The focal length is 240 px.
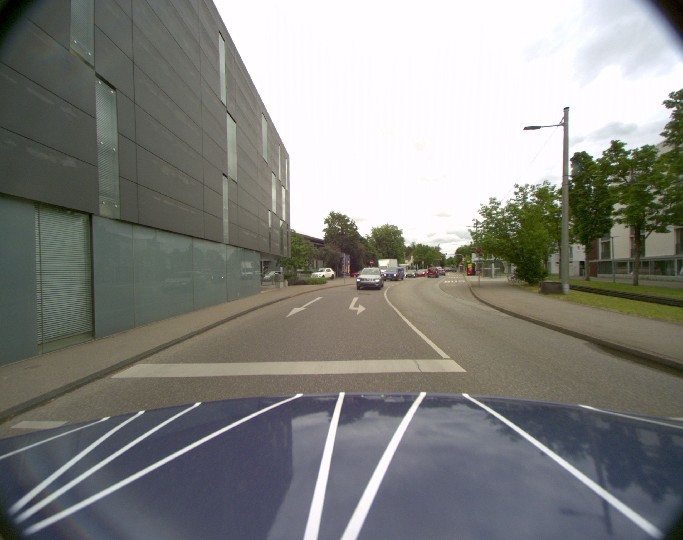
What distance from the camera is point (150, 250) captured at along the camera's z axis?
6.98 metres

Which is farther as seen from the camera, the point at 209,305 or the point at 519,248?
the point at 519,248

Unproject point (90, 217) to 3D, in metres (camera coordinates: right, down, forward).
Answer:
(-5.52, -1.20, 5.25)

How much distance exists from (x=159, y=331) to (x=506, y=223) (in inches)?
743

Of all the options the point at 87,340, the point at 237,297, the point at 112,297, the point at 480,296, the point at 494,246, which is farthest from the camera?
the point at 494,246

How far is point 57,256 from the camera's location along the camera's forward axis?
15.9 ft

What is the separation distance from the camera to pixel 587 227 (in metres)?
22.2

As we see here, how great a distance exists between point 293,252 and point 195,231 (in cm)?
1822

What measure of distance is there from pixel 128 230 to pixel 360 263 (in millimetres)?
47194

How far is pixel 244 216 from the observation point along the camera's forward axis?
13052 millimetres

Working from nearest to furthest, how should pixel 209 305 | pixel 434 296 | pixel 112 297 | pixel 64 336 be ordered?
1. pixel 64 336
2. pixel 112 297
3. pixel 209 305
4. pixel 434 296

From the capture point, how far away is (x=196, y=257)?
916 cm

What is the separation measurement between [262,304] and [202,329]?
4306 mm

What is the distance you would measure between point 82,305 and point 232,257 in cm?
689

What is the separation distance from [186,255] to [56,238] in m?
3.72

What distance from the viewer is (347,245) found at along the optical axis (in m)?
45.8

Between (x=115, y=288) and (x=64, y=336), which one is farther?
(x=115, y=288)

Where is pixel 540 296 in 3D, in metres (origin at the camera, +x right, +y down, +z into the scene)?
(10.45, 1.24, 12.65)

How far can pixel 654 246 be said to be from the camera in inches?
964

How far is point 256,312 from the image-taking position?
9326 mm

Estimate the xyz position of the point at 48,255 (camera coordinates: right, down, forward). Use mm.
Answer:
(-5728, -331, 4669)

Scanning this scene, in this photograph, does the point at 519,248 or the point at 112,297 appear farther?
the point at 519,248

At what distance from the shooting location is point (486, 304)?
10.8 meters
